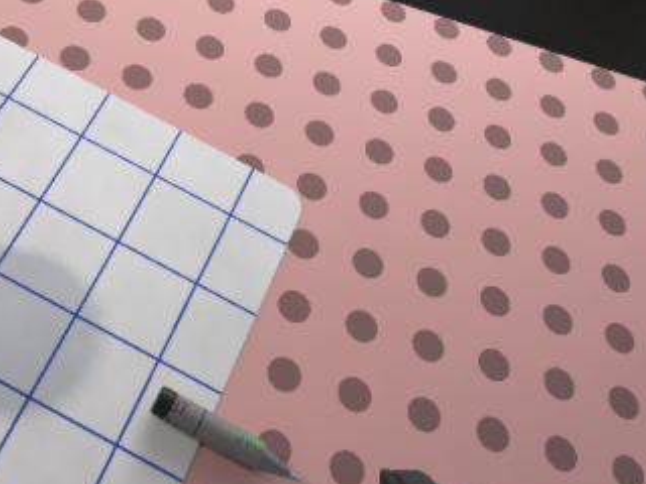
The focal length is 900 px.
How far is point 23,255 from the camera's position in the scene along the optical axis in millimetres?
491

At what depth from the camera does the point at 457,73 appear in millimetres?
669

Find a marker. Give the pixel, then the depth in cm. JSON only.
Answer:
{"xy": [219, 434], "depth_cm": 47.6}

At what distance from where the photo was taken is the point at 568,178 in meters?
0.661

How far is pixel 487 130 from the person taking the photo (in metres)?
0.655

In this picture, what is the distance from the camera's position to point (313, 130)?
60.2 centimetres

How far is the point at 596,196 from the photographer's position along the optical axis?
66.3 cm
